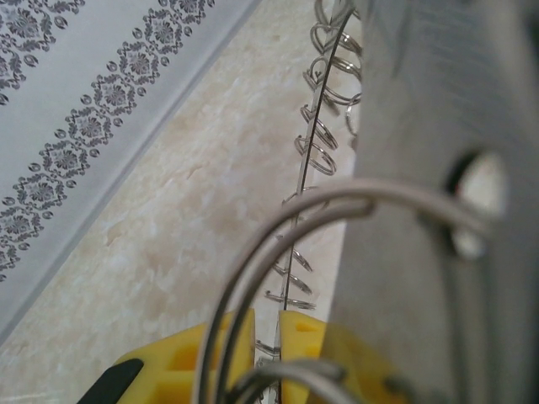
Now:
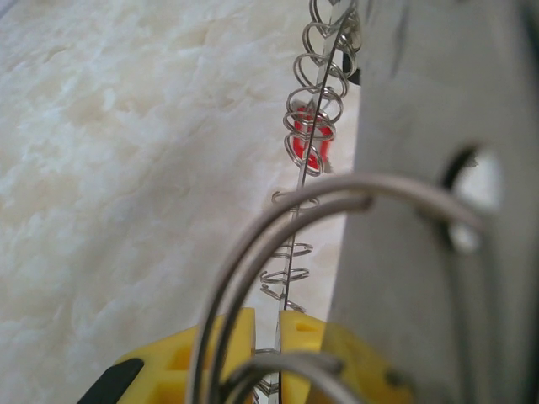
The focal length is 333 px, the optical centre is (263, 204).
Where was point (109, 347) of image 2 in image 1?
out of view
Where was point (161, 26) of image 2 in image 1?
[278, 143]
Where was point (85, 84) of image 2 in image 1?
[220, 197]
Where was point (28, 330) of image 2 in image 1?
out of view
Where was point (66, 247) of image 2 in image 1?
hidden
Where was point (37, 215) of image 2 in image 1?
[193, 311]
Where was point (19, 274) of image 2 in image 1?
hidden
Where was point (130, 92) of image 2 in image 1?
[258, 203]
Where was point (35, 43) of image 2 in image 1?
[179, 162]
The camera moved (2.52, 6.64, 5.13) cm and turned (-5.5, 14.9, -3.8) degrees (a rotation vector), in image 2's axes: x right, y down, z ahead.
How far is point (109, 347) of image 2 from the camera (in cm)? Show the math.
Same point in image 1: out of view, so can't triangulate
Depth by eye ≈ 24.5 cm
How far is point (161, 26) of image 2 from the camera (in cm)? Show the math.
Same point in image 1: (278, 143)
Lens distortion: small
Without the rotation = (278, 143) rotated by (5.5, -14.9, 3.8) degrees = (195, 106)
Parallax in y = 106 - 26 = 80 px
Pixels from centre = 106 - 204 = -98 px
Depth = (focal length · move down - pixels from centre · move ahead) / parallax = (333 · 6.64 - (-98) · 5.13) / 80 = (2211.12 - (-502.74)) / 80 = 2713.86 / 80 = 33.9 cm
